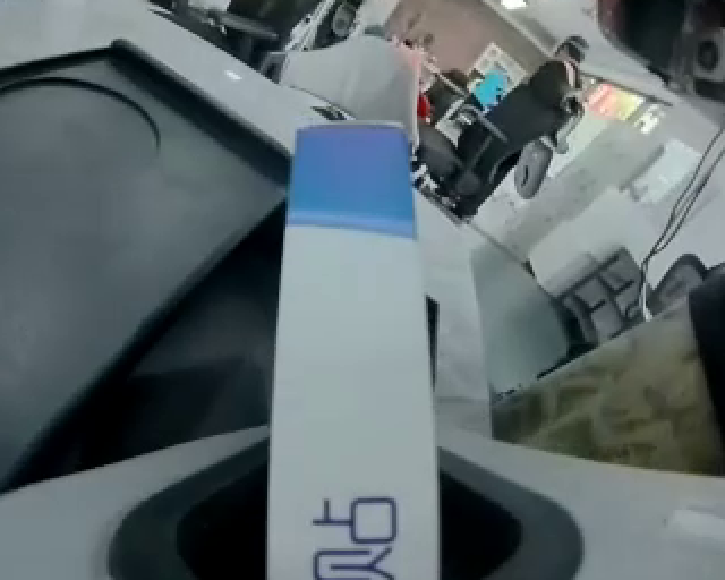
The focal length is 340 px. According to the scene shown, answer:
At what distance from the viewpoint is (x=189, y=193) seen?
0.12 metres

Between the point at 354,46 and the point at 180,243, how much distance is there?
1.17 m

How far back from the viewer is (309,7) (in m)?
1.01

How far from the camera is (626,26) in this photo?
0.13 m

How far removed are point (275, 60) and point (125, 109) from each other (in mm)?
921

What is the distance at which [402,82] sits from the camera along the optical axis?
998mm

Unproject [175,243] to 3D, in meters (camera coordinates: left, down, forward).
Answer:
(0.066, -0.016, 0.110)

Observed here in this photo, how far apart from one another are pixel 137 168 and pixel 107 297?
0.204ft

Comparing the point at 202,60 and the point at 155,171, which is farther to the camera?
the point at 202,60

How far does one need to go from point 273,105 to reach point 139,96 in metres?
0.28

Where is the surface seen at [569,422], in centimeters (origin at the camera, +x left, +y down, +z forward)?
(-13.1, 8.6, 19.6)

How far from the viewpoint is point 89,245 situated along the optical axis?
0.296 feet

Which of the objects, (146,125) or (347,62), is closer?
(146,125)

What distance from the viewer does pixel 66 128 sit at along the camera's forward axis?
0.343 feet

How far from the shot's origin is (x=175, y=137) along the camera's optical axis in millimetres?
138

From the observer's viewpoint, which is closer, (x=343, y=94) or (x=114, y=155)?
(x=114, y=155)

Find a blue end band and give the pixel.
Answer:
(352, 180)

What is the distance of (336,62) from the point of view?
0.98 m
